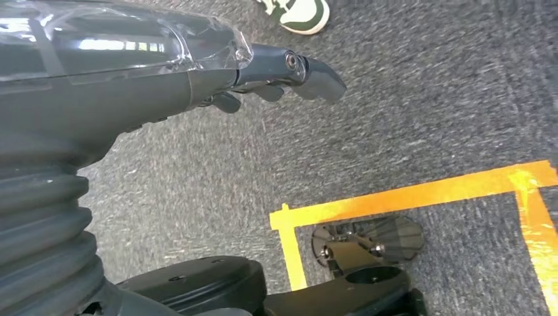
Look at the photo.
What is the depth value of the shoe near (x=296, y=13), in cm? 57.8 cm
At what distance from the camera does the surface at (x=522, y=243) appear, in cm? 41.0 cm
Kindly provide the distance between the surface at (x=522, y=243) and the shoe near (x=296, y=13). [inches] 21.8 in
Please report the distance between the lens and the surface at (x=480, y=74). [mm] 446 mm
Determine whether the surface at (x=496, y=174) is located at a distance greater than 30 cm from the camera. yes
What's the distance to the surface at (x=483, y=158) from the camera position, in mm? 439 mm
